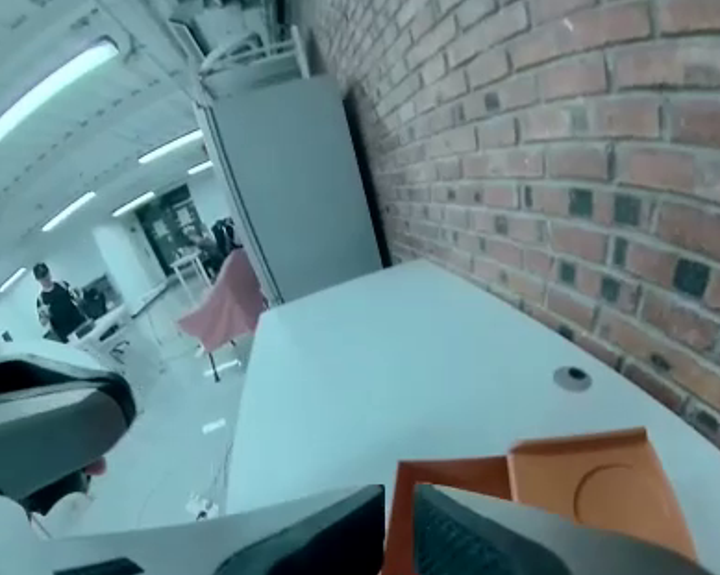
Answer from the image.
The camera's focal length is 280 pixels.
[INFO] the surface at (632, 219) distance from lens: 27 cm
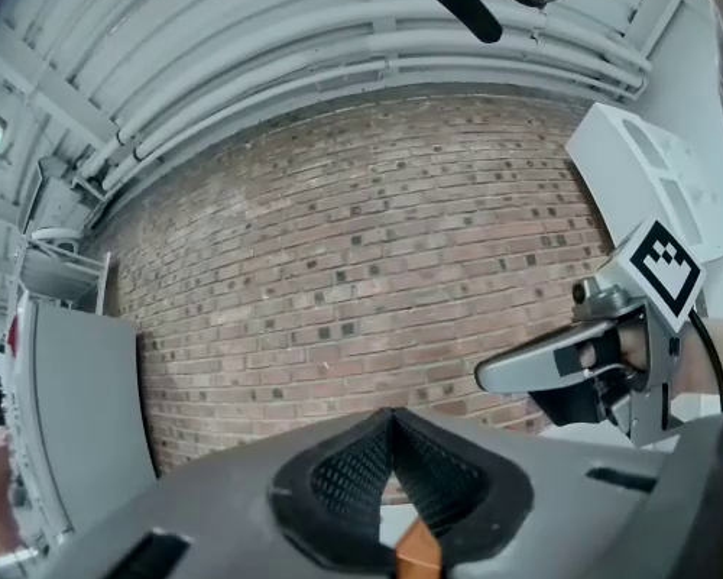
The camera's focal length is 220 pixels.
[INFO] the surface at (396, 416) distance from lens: 10 cm
